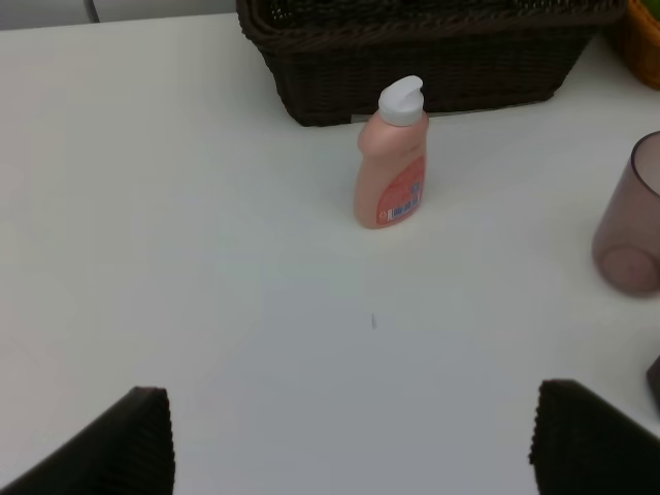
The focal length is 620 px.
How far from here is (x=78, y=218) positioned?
476 millimetres

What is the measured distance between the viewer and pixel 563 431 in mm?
108

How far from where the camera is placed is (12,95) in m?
0.567

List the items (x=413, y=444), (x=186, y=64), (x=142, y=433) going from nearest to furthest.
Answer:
(x=142, y=433)
(x=413, y=444)
(x=186, y=64)

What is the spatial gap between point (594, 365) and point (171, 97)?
41.2 centimetres

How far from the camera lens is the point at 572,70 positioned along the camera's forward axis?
23.10 inches

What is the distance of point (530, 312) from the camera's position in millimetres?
425

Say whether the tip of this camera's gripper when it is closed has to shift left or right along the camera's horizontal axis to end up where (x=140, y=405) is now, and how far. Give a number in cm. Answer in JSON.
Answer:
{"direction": "left", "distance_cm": 3.7}

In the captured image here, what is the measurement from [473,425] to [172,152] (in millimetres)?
322

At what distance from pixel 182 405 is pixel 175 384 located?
1.6 centimetres

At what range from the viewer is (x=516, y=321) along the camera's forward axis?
42.1 centimetres

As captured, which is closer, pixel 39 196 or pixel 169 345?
pixel 169 345

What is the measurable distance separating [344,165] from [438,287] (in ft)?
0.451

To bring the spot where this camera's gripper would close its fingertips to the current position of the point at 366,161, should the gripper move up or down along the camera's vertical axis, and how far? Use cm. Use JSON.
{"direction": "up", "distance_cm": 8.9}

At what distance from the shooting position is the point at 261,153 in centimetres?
52.2

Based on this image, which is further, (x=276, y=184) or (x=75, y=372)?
(x=276, y=184)

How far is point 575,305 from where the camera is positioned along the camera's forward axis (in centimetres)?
42.8

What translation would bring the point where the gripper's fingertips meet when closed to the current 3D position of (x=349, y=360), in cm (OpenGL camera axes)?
(0.5, -4.0, -27.8)

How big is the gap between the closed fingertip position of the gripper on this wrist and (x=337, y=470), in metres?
0.253

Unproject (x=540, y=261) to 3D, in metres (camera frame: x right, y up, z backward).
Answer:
(0.147, -0.007, -0.451)

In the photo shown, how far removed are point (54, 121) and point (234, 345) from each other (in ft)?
0.928

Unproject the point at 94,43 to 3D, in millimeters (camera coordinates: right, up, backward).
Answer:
(-236, 203, -617)

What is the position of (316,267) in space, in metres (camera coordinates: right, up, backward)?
(-0.014, -0.012, -0.449)

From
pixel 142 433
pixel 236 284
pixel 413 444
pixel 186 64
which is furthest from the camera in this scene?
pixel 186 64

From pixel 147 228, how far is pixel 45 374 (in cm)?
12.8

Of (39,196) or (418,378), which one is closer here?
(418,378)

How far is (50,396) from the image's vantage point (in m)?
0.386
